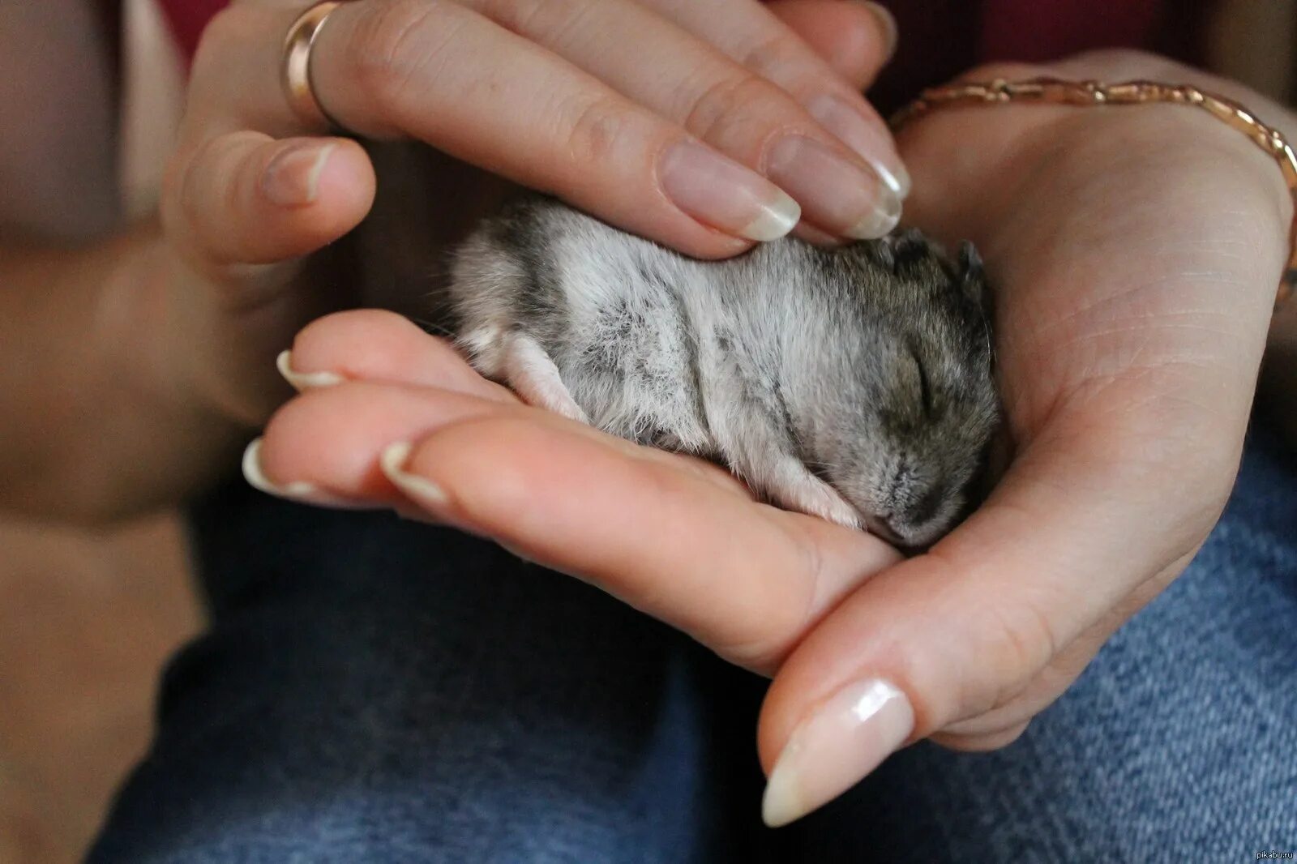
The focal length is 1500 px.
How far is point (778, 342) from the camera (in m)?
0.190
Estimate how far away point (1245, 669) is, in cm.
20.1
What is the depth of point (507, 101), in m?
0.176
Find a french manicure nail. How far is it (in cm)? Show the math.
Location: (836, 749)
Edge pixels: (762, 818), (899, 690)
Size in the image = sqrt((899 - 762)^2 + (818 - 690)^2) = 187 px
Real size: about 1.7 cm
Distance = focal length * real size / size in the image = 1500 * 1.7 / 187 = 13.6 cm
